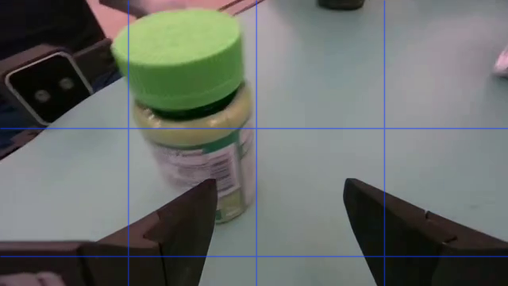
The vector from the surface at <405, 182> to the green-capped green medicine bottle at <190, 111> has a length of 5.3 inches.
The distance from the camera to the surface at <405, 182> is 6.0 inches.
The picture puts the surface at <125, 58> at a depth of 3.0 inches.
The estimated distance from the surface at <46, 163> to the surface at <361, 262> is 8.1 inches.
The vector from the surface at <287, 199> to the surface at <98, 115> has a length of 6.5 inches.
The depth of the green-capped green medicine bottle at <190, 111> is 3.4 inches.
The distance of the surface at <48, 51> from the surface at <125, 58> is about 6.0 inches.
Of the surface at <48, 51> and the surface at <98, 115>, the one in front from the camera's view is the surface at <48, 51>.
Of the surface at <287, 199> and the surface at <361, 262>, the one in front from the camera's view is the surface at <361, 262>.
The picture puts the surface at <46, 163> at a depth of 6.8 inches.
